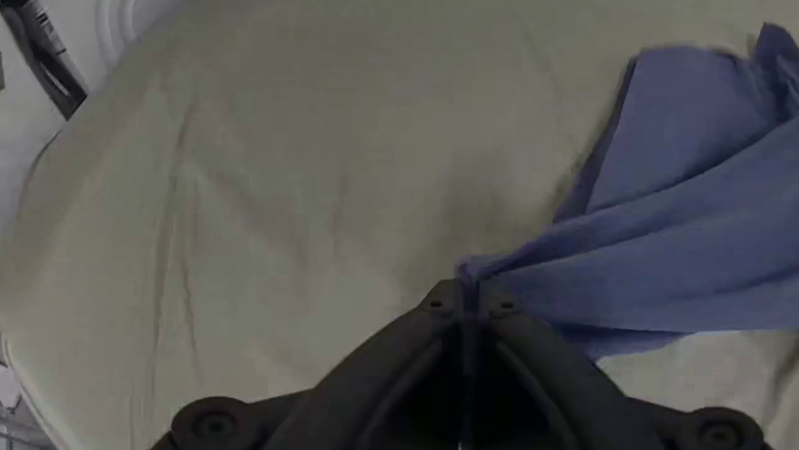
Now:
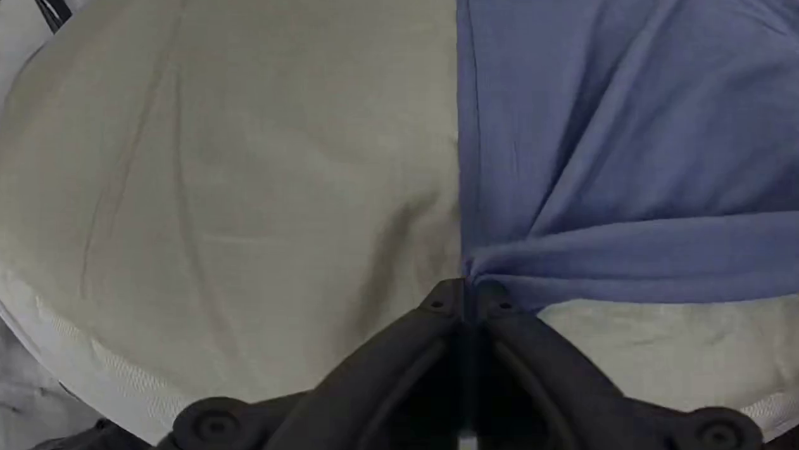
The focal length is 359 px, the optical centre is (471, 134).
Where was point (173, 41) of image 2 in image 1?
[172, 210]
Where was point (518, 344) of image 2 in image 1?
on the gripper
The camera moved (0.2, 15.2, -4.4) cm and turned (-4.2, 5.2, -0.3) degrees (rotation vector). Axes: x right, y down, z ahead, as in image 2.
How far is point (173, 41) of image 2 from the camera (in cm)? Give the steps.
Match in image 1: (172, 210)
Lens distortion: too large to triangulate
Depth ≈ 28.6 cm
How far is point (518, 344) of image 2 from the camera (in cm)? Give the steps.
Match in image 1: it moves with the camera, so can't triangulate
Depth ≈ 7.6 cm
